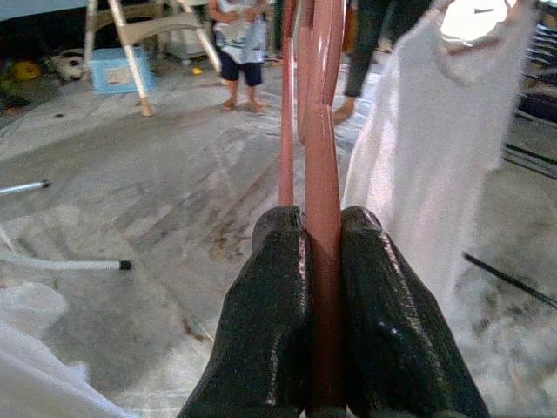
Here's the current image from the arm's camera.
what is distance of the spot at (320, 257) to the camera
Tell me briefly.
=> Approximately 7.4 centimetres.
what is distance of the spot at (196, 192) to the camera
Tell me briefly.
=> Approximately 123.9 centimetres.
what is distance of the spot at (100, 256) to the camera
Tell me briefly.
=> Approximately 102.5 centimetres.
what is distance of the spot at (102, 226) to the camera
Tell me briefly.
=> Approximately 110.9 centimetres.
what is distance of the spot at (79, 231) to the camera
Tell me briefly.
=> Approximately 109.3 centimetres.
